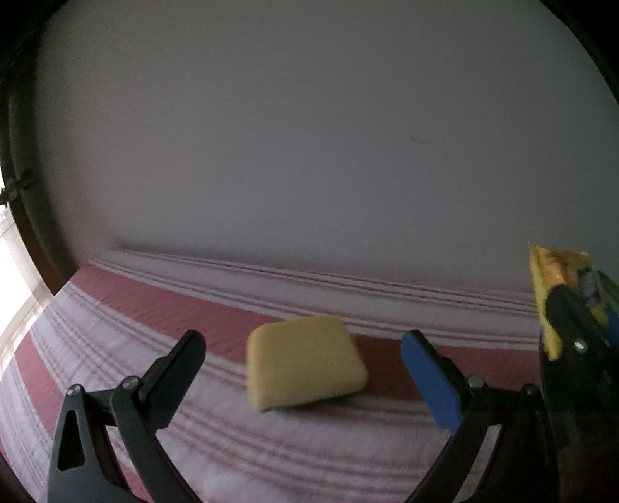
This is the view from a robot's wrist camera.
In terms of distance from the camera, does the point at <196, 274> exceed the plain pale wall at <310, 155>? If it isn't there, say None.
Yes
Find a yellow sponge. Give the pixel, then the depth in metres. If it isn't there, say None.
<306, 362>, 0.142 m
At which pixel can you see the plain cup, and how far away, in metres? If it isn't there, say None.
None
